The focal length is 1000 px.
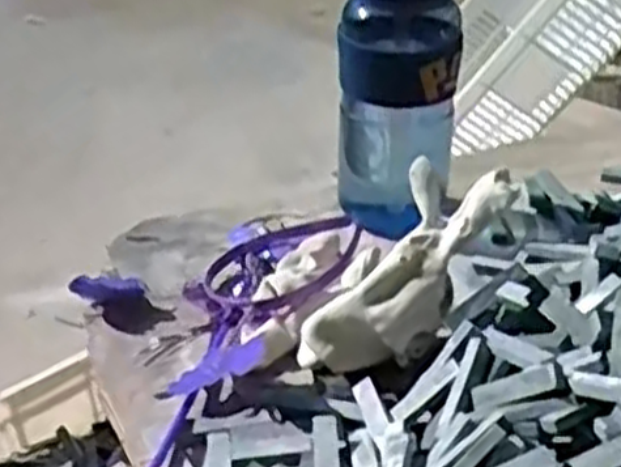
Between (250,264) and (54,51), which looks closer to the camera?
(250,264)

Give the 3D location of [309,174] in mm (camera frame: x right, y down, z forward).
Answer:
(-2, -86, 1462)

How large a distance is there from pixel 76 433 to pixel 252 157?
50.7cm

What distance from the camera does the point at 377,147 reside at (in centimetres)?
64.8

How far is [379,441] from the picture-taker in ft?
1.68

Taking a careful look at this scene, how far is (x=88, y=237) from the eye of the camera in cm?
122.7

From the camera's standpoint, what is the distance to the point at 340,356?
22.18 inches

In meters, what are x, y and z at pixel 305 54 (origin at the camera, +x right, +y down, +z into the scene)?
(-0.007, -0.237, 1.325)

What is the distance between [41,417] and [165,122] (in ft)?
1.30

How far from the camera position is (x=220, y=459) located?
0.53 metres

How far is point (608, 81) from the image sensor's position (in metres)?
1.60

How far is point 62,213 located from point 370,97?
677 millimetres

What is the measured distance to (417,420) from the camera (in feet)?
1.75

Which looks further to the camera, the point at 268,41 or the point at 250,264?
the point at 268,41

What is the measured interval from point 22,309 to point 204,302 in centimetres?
60.0

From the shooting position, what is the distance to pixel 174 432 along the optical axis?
53.6 cm

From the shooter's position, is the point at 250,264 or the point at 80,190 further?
the point at 80,190

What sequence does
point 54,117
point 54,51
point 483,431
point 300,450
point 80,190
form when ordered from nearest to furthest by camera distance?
point 483,431 → point 300,450 → point 54,51 → point 54,117 → point 80,190

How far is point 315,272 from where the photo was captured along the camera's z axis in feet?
2.04

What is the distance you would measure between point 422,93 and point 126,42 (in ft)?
1.56

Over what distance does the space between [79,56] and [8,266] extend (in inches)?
12.60

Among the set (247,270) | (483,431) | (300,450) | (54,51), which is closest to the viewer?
(483,431)

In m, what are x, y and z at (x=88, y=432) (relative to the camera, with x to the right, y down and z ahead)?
(-0.229, 0.205, 1.016)
